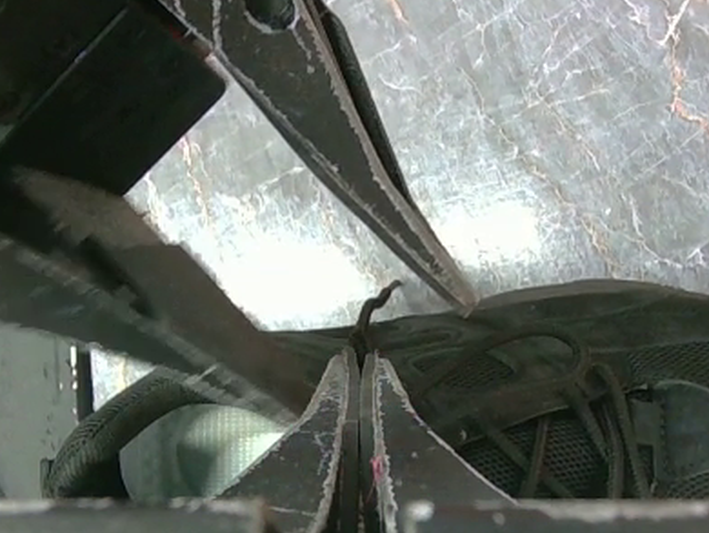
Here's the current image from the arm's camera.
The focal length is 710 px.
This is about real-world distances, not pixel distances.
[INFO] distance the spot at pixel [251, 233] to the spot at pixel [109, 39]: 8.3 in
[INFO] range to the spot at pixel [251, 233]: 13.4 in
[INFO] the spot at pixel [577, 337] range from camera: 8.9 in
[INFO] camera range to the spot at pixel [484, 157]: 12.3 in
